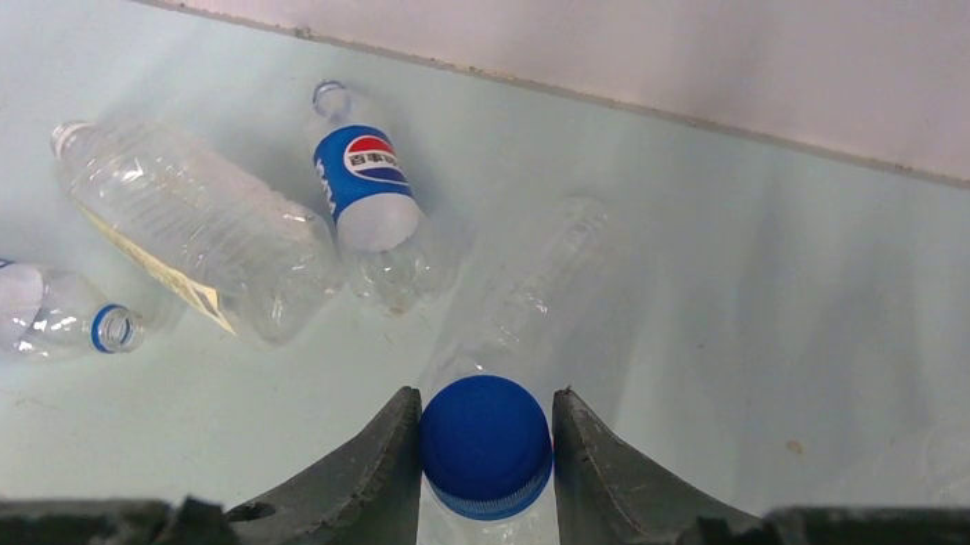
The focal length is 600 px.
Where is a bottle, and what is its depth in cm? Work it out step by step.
Pixel: (3, 307)
Opposite edges: (7, 356), (26, 264)
Size in pixels = √((26 - 7)² + (356 - 264)²) = 94 px
Physical size ≈ 5.9 cm
Distance = focal length · physical size / size in pixels = 600 · 5.9 / 94 = 37.7 cm
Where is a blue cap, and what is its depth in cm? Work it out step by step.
Pixel: (487, 455)
Opposite edges: (487, 375), (487, 519)
Size in pixels = 519 - 375 = 144 px
Physical size ≈ 3.0 cm
Distance = focal length · physical size / size in pixels = 600 · 3.0 / 144 = 12.5 cm
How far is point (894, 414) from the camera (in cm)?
38.5
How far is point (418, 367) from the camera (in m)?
0.394
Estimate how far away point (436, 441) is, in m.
0.125
